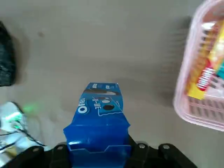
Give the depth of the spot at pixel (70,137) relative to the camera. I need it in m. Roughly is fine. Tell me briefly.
About 0.11 m from the camera.

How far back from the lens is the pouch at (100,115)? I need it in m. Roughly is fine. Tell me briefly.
Roughly 0.13 m from the viewpoint.

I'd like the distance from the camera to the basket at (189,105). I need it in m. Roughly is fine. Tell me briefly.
About 0.38 m.

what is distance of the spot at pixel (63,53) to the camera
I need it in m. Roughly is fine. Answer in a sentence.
Its depth is about 0.63 m.

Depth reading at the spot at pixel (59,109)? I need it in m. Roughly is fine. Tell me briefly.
Somewhere near 0.75 m.

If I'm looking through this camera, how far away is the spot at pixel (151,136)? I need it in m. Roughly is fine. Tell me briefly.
About 0.55 m from the camera.

